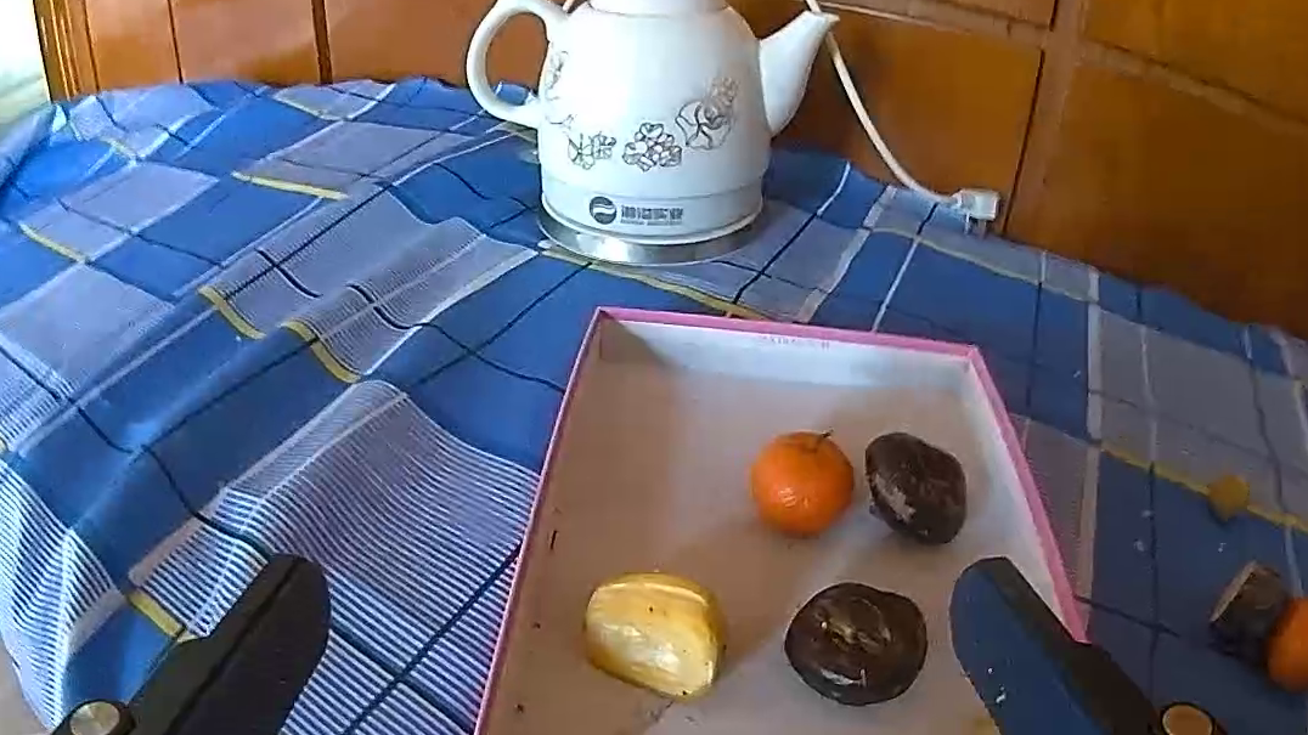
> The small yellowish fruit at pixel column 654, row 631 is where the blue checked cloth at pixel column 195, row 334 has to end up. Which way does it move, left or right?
right
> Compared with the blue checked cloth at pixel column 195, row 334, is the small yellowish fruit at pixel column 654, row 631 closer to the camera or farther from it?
closer
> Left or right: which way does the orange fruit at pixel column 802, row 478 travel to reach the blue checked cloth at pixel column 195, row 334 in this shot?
left
